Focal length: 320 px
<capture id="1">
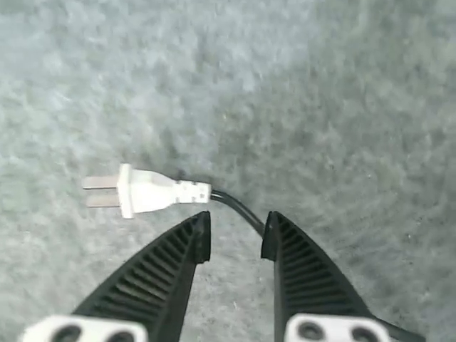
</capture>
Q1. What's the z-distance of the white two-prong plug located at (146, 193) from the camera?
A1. 14.1 centimeters.

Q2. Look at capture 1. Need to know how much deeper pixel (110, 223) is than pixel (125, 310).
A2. 7.4 centimeters.

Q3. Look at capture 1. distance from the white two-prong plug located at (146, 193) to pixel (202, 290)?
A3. 5.4 centimeters.

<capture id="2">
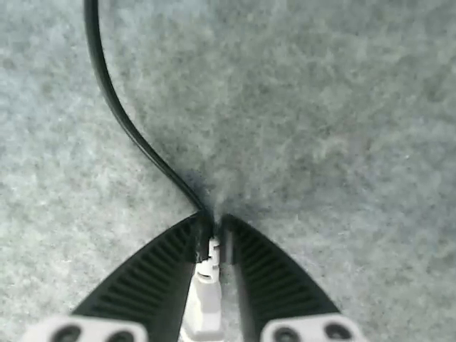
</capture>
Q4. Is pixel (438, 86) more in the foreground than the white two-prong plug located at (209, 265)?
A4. Yep.

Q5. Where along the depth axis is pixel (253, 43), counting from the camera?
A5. 10.1 centimeters.

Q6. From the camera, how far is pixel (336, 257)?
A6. 11.8 centimeters.

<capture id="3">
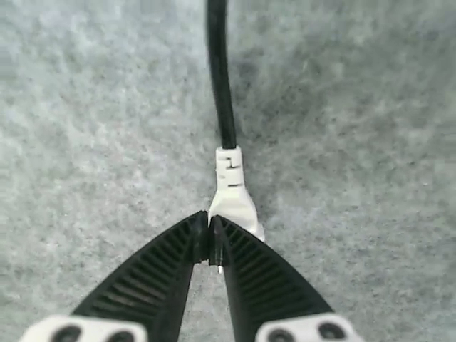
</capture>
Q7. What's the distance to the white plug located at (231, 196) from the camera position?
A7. 12.1 centimeters.

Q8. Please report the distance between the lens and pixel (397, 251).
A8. 14.3 centimeters.

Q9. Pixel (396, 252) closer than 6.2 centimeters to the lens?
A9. Nope.

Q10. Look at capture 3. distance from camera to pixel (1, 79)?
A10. 11.0 centimeters.

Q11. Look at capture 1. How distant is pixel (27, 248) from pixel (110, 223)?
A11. 4.5 centimeters.

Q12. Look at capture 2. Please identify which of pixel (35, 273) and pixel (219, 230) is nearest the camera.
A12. Pixel (219, 230).

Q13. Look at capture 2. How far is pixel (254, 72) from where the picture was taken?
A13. 10.3 centimeters.

